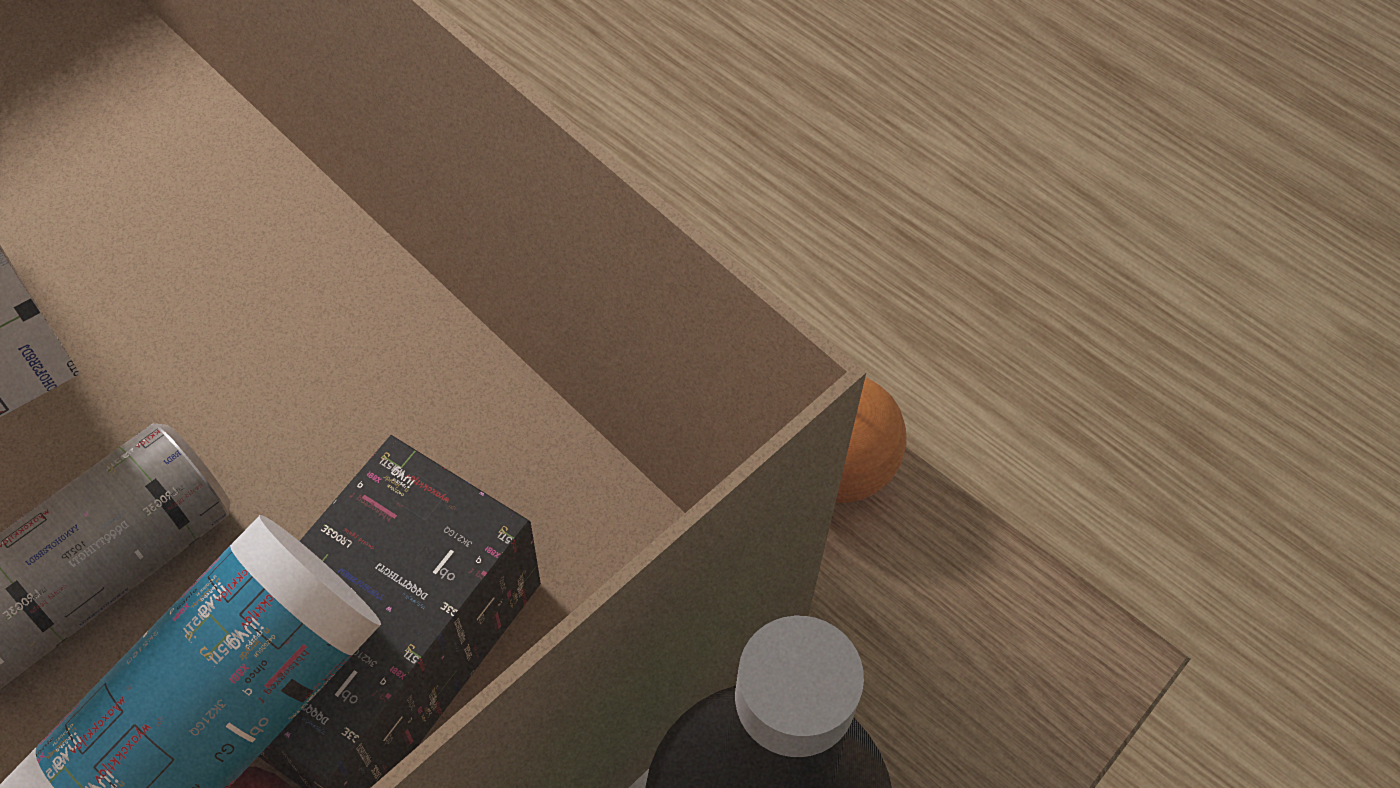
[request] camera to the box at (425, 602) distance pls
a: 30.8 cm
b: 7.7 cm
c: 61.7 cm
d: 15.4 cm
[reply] c
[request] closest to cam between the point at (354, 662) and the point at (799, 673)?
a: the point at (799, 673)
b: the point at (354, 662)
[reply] a
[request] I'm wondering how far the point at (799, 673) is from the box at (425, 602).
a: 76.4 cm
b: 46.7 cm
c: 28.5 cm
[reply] c
